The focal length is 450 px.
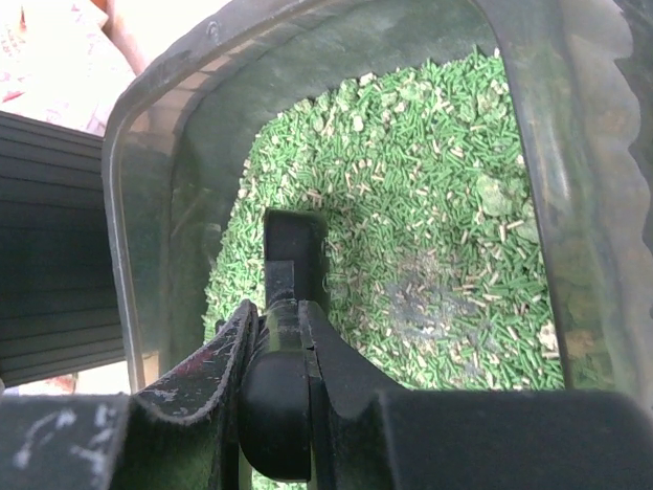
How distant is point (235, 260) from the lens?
0.281 m

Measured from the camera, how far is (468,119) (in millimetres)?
201

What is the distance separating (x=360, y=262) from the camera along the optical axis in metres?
0.230

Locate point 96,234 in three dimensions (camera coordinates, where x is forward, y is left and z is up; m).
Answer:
(0.284, 0.150, 0.007)

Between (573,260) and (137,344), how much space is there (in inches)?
8.45

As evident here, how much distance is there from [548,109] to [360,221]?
5.66 inches

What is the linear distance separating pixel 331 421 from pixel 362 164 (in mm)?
181

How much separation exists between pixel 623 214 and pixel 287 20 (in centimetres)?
10.5

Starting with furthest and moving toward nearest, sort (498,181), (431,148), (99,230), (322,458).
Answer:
(99,230) → (431,148) → (498,181) → (322,458)

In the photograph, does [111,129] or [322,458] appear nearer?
[322,458]

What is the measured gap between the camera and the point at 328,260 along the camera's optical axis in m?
0.243

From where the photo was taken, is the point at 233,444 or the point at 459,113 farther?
the point at 459,113

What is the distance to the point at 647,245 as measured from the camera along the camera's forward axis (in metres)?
0.101

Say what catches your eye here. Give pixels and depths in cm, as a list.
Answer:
- litter [422,223]: 20.9 cm
- scoop handle [291,248]: 18.7 cm

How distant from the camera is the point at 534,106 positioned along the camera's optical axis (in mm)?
92

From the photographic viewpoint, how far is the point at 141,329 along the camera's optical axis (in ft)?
0.777

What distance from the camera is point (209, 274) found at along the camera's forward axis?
28.7 centimetres

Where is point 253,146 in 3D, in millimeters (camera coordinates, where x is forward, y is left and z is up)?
(287, 47, 63)
